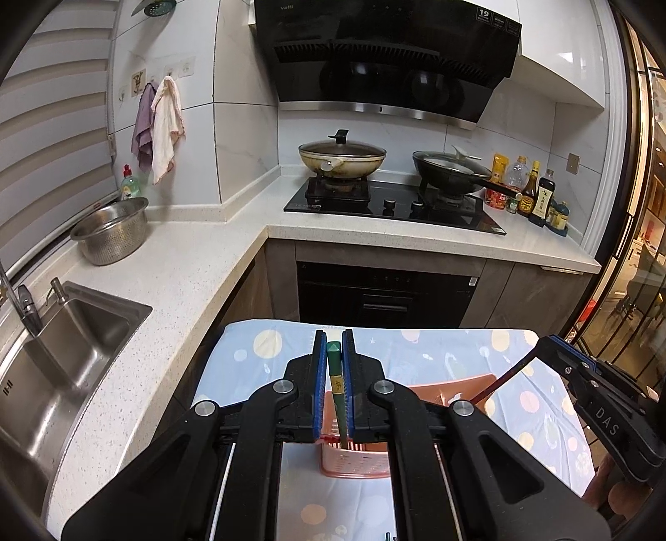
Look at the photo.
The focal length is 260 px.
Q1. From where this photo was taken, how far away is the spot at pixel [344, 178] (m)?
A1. Approximately 0.870 metres.

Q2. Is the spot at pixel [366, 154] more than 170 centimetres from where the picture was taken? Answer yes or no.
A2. no

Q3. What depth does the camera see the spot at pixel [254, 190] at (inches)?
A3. It's about 34.5 inches away.

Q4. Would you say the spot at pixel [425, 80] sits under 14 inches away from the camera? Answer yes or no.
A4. no

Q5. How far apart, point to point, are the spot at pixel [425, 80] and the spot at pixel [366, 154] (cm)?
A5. Roughly 43.7 centimetres.

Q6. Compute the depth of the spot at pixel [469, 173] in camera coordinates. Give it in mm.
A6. The camera is 726 millimetres from the spot at pixel [469, 173].

